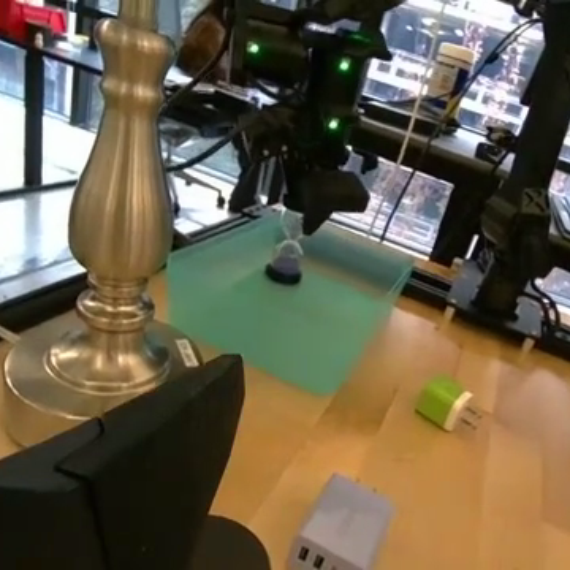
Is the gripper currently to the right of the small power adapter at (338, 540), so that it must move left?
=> Yes
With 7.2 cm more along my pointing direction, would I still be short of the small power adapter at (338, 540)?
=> Yes
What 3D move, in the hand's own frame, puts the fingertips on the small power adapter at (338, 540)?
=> 2.4 cm left; 17.5 cm down; 12.5 cm forward
